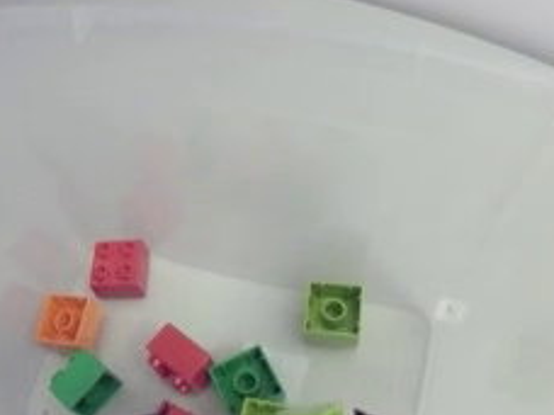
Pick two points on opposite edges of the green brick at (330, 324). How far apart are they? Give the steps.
Real span ≈ 3.6 cm
Edge pixels: (329, 346), (334, 285)
Span in pixels = sqrt((334 - 329)^2 + (346 - 285)^2) = 61 px
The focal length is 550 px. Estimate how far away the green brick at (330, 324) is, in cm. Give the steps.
Depth = focal length * real span / span in pixels = 550 * 3.6 / 61 = 32.5 cm
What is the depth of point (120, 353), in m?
0.329
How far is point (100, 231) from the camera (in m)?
0.347
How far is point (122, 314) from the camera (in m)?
0.340
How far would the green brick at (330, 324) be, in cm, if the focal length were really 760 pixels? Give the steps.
Depth = focal length * real span / span in pixels = 760 * 3.6 / 61 = 44.9 cm
